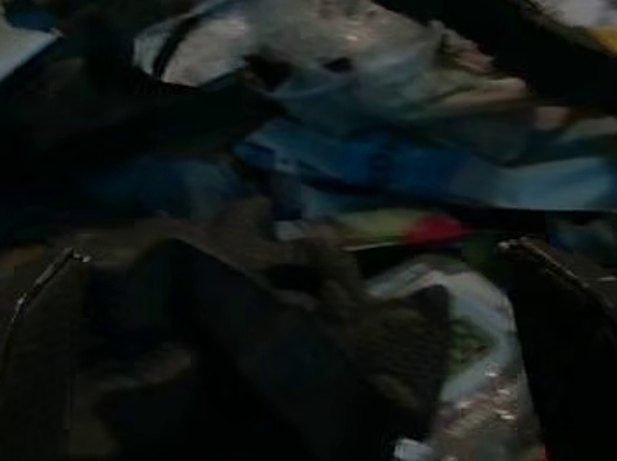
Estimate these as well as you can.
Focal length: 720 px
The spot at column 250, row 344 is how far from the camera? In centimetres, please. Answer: 13.3
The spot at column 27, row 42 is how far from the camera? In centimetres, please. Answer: 22.0
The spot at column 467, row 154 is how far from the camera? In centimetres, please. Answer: 24.4
